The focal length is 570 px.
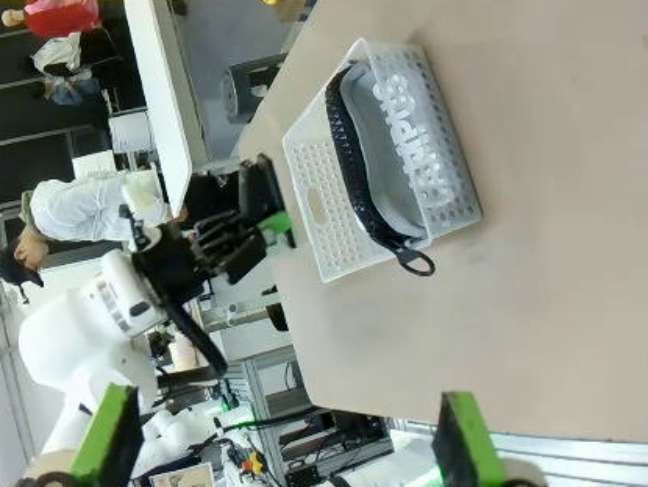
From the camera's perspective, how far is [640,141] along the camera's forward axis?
1.172ft

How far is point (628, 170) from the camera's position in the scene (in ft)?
1.227

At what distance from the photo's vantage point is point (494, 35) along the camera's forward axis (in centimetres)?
46.6

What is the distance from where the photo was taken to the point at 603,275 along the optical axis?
0.417 m

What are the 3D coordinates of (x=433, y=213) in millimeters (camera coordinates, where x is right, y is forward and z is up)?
(99, 505, 27)

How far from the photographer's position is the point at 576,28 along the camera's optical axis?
0.382 meters

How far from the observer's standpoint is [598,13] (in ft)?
1.185

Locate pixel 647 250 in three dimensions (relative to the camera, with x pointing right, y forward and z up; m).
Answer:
(0.237, 0.372, -0.006)

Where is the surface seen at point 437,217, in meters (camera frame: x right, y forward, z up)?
(0.103, 0.507, 0.023)

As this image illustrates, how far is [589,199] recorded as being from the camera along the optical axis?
1.363ft

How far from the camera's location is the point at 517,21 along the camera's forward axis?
43.7cm

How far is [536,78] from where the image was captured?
0.440 metres
